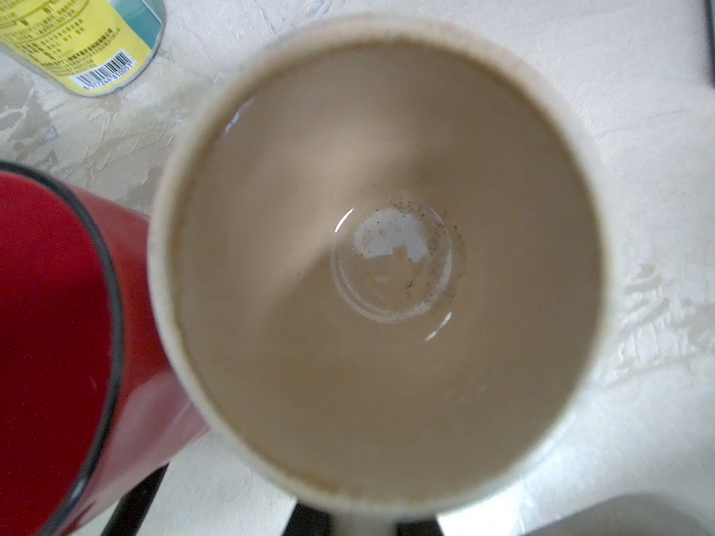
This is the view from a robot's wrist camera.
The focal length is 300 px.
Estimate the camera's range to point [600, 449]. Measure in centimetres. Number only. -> 12.5
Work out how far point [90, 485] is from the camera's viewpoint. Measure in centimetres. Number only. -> 6.2
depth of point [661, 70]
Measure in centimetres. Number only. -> 13.9
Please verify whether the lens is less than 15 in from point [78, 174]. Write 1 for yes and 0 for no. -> 1
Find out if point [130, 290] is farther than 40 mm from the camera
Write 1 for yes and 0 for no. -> 1
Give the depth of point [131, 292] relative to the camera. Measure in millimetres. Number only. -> 67
